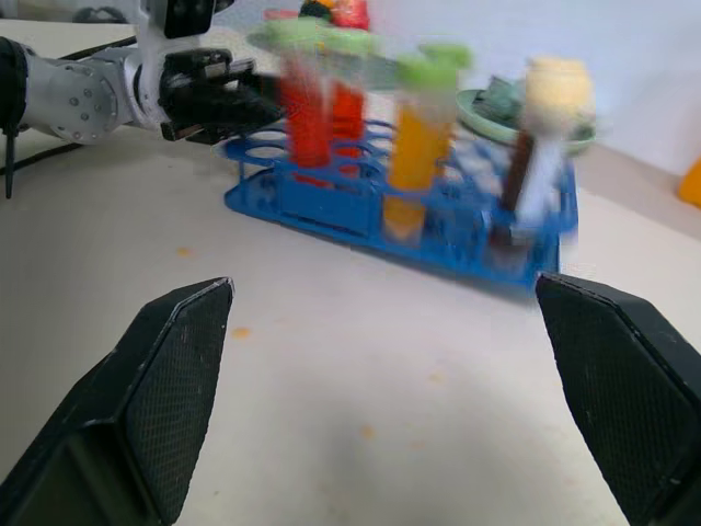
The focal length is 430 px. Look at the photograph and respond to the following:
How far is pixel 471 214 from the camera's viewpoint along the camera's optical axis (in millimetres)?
284

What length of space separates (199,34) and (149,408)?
13.35 inches

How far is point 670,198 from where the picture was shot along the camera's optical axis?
19.83 inches

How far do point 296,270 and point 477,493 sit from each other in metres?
0.16

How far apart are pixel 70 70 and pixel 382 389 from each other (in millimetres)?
317

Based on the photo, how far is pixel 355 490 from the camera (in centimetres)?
17.5

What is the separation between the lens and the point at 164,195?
32.4 centimetres

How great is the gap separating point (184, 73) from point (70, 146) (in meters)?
0.12

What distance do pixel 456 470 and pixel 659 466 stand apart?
0.458 ft

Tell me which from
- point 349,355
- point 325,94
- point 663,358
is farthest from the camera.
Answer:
point 325,94

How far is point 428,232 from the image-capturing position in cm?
30.0

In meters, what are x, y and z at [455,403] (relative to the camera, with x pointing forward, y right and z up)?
(0.218, 0.056, -0.070)

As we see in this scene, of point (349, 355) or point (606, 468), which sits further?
point (349, 355)

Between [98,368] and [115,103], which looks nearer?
[98,368]

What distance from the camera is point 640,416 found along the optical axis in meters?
0.07

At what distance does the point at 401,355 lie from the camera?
9.38 inches

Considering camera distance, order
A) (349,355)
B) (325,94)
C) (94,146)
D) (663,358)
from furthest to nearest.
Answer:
(94,146)
(325,94)
(349,355)
(663,358)

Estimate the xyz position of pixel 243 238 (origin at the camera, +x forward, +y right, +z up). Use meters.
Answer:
(0.300, -0.069, 0.018)

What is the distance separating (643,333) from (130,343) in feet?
0.27

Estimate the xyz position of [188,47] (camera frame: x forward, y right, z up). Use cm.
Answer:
(32.6, -11.7, 16.4)

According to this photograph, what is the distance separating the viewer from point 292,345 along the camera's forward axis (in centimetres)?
23.2

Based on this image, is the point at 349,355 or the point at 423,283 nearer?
the point at 349,355

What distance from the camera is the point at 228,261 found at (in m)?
0.28
